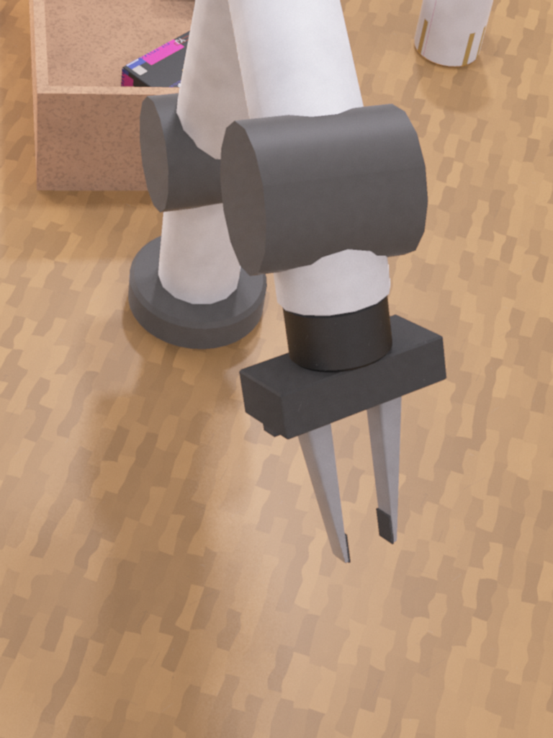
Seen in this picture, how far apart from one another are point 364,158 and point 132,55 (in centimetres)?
78.8

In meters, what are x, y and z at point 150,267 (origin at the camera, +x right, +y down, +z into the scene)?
(-0.114, -0.093, 1.419)

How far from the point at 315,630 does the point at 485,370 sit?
0.33 meters

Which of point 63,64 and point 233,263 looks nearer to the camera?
point 233,263

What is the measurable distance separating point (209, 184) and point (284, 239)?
35.1 centimetres

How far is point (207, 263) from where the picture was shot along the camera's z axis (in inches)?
53.47

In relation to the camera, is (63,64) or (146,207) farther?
(63,64)

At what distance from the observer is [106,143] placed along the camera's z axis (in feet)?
4.87

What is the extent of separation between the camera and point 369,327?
985mm

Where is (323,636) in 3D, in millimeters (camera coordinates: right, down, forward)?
(37, 210, 1224)

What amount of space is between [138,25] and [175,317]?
464 millimetres

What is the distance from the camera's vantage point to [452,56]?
67.30 inches

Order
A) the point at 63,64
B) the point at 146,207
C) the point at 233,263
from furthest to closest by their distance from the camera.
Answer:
the point at 63,64 → the point at 146,207 → the point at 233,263

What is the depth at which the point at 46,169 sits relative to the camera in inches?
59.01

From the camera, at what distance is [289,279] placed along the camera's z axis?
976mm

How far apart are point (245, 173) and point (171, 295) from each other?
0.46 metres

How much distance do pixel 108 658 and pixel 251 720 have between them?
0.12 meters

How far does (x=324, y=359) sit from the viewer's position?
3.246 ft

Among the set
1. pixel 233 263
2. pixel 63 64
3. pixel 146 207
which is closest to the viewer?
pixel 233 263

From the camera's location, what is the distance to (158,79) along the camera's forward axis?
61.21 inches

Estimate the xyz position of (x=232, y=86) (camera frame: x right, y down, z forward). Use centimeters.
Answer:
(-3.3, -21.5, 118.5)

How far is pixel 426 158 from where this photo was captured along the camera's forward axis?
63.74 inches

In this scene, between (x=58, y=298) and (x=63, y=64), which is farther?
(x=63, y=64)
